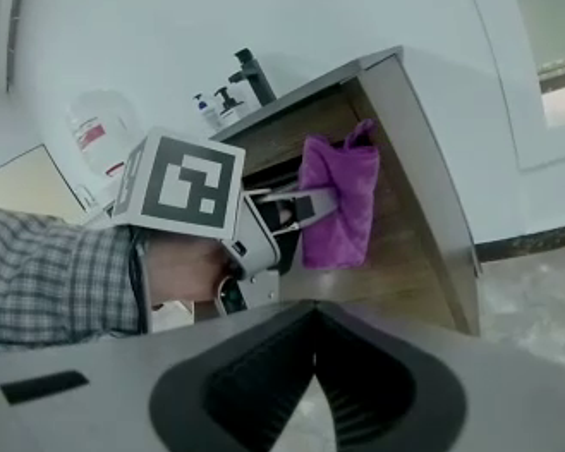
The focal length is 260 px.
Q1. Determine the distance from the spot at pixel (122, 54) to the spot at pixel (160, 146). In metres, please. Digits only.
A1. 1.270

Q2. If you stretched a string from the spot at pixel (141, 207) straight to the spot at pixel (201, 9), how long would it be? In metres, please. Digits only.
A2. 0.885

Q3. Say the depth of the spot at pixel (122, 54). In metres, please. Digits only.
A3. 0.947

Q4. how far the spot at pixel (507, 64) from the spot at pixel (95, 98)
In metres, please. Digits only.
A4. 1.707

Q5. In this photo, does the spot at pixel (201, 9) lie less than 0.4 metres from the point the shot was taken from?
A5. No

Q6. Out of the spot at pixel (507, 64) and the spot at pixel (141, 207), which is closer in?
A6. spot at pixel (141, 207)

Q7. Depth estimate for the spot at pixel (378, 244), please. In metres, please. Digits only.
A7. 0.309

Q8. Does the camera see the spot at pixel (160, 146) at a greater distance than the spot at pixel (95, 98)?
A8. No

